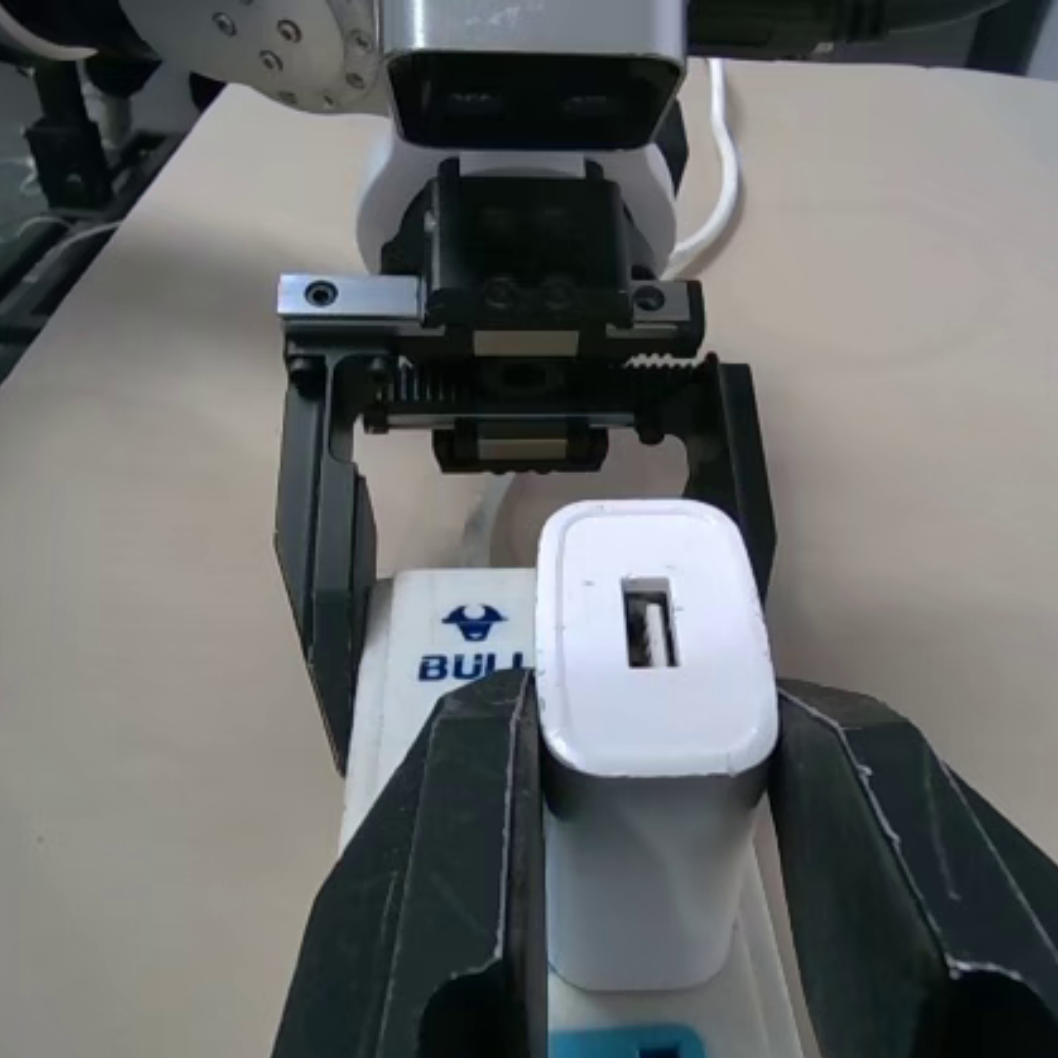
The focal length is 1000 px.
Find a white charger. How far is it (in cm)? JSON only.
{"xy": [655, 683], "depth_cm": 9.3}
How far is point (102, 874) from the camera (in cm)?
15.9
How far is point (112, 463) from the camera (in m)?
0.24
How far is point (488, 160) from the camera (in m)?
0.17
